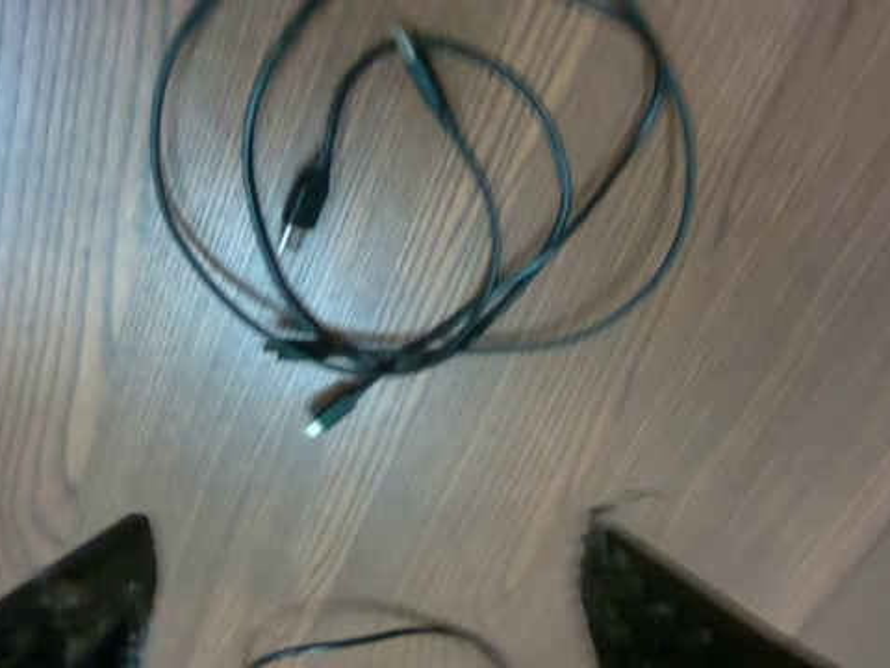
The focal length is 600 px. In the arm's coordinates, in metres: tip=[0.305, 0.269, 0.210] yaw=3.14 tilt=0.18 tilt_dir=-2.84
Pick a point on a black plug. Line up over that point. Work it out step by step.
Black plug: pixel (312, 182)
Where the gripper would land: (298, 231)
Offset right in the picture ≈ 0.007 m
Offset up in the picture ≈ 0.023 m
Picture right, in the arm's axes = (cos(yaw), sin(yaw)) = (cos(3.14), sin(3.14)) = (-1.000, 0.002)
Picture up, in the arm's axes = (-sin(yaw), cos(yaw)) = (-0.002, -1.000)
Move = offset right * picture right + offset up * picture up = 0.007 * (-1.000, 0.002) + 0.023 * (-0.002, -1.000) = (-0.007, -0.023) m
Target = tip + move = (0.305, 0.269) + (-0.007, -0.023) = (0.298, 0.246) m
Distance to move = sqrt((-0.007)^2 + (-0.023)^2) = 0.024 m
Already lined up (within 0.02 m)? 0.024 >= 0.02, so no
